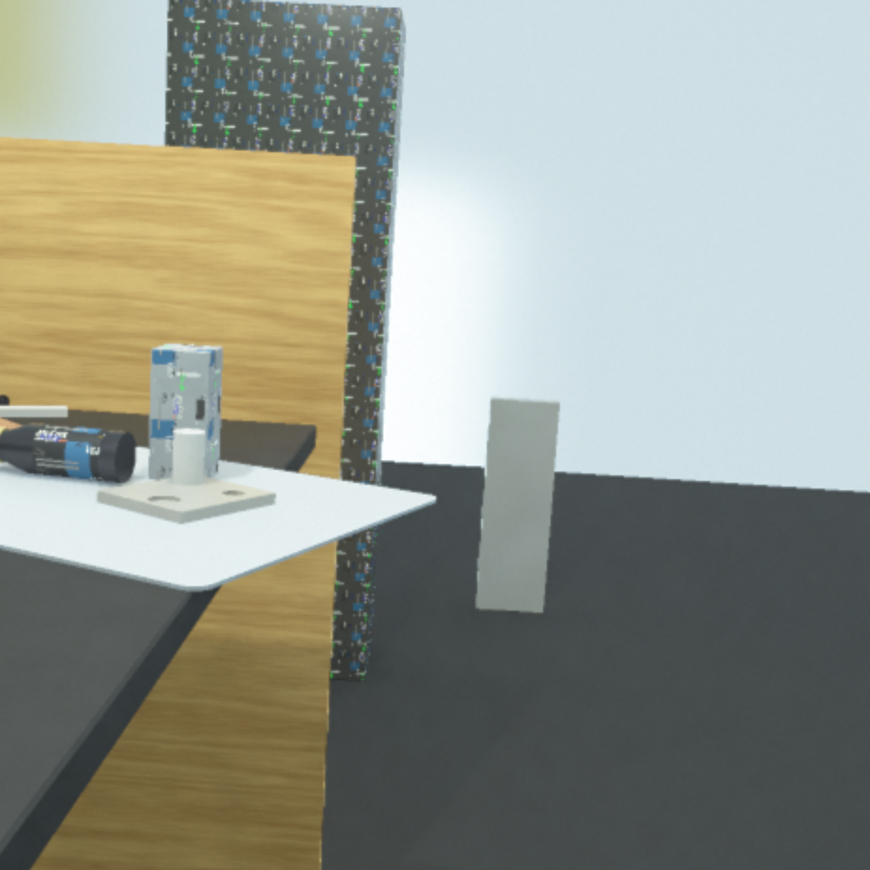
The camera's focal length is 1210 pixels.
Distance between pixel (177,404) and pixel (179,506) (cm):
14.5 centimetres
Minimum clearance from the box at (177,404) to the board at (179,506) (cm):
1.0 centimetres
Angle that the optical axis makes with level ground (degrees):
9 degrees
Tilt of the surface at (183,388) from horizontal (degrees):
90 degrees
